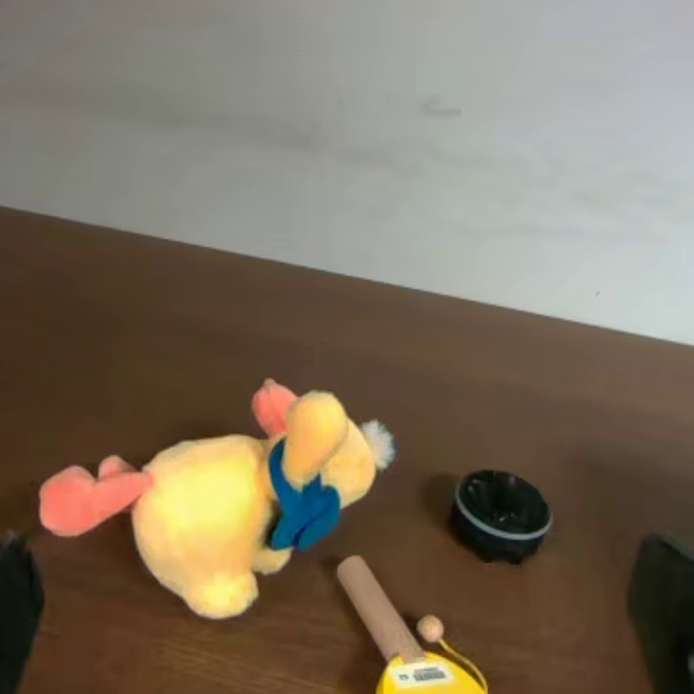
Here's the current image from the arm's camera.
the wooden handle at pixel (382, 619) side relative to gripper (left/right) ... right
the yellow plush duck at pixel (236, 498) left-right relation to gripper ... left
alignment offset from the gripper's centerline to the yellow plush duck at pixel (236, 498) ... 4.4 centimeters to the left, then 10.2 centimeters down
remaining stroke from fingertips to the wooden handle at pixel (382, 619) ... 12.4 centimeters
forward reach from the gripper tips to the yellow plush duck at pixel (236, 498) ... 14.0 centimeters
